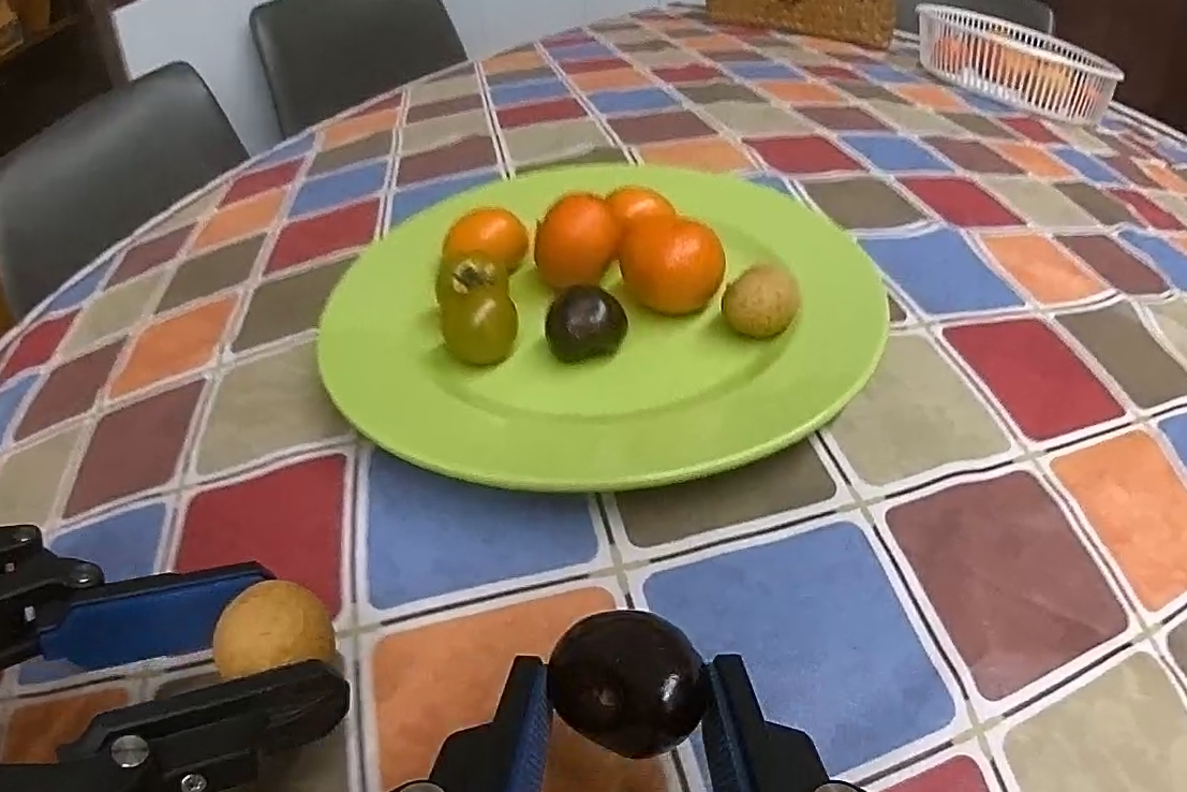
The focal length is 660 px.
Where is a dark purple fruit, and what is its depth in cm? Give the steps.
Pixel: (628, 699)
Edge pixels: (561, 638), (698, 726)
Span in pixels = sqrt((698 - 561)^2 + (726 - 638)^2) = 163 px
True span ≈ 2.9 cm
Depth = focal length * true span / span in pixels = 660 * 2.9 / 163 = 11.7 cm
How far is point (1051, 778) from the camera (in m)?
0.133
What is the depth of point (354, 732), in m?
0.151
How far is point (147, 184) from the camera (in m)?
0.619
